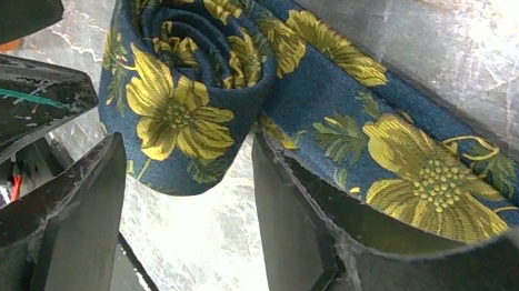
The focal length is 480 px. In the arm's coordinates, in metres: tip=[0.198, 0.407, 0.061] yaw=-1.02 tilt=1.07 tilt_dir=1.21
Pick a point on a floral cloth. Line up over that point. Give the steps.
Floral cloth: pixel (226, 61)
Where the gripper would land: (188, 144)
Offset right in the picture ≈ -0.003 m
Offset up in the picture ≈ 0.025 m
Picture right, in the arm's axes = (cos(yaw), sin(yaw)) = (cos(-1.02), sin(-1.02)) = (0.523, -0.852)
Picture up, in the arm's axes = (-sin(yaw), cos(yaw)) = (0.852, 0.523)
Move = offset right * picture right + offset up * picture up = -0.003 * (0.523, -0.852) + 0.025 * (0.852, 0.523) = (0.020, 0.016) m
Goal = tip + move = (0.198, 0.407) + (0.020, 0.016) = (0.218, 0.423) m
Distance to move = sqrt(0.020^2 + 0.016^2) = 0.026 m
Lined up before moving (within 0.02 m)? 0.026 >= 0.02, so no
